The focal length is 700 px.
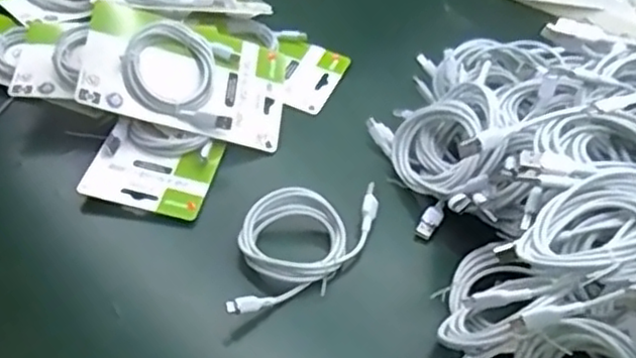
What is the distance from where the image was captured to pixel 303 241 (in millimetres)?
551

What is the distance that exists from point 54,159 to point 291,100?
0.221m

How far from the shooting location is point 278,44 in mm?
713

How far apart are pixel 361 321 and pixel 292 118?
0.217 m

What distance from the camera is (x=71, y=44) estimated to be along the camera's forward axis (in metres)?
0.625

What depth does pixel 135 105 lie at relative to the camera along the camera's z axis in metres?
0.576

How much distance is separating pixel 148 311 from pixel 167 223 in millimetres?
89

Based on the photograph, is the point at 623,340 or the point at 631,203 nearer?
the point at 623,340

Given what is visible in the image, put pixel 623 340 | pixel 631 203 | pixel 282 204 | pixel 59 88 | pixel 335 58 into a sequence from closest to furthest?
pixel 623 340
pixel 631 203
pixel 282 204
pixel 59 88
pixel 335 58

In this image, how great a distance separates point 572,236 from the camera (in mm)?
468

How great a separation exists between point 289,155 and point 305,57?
0.142m

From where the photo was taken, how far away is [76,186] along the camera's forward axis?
55.5cm

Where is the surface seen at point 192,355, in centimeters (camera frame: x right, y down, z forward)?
(-8.7, 12.3, 47.1)

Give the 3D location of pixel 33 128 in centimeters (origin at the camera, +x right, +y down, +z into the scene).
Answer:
(-25.6, -4.6, 60.5)

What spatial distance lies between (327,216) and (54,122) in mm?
265

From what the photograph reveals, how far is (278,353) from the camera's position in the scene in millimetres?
481

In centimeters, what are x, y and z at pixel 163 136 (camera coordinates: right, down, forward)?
(-13.2, -3.6, 58.5)

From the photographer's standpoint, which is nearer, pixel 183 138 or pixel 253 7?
pixel 183 138

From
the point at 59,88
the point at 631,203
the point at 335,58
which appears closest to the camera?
the point at 631,203

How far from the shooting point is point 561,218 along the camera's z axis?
0.470m

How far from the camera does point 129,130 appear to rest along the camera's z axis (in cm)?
58.8

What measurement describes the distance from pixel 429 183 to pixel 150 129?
237mm

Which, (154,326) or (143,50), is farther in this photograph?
(143,50)
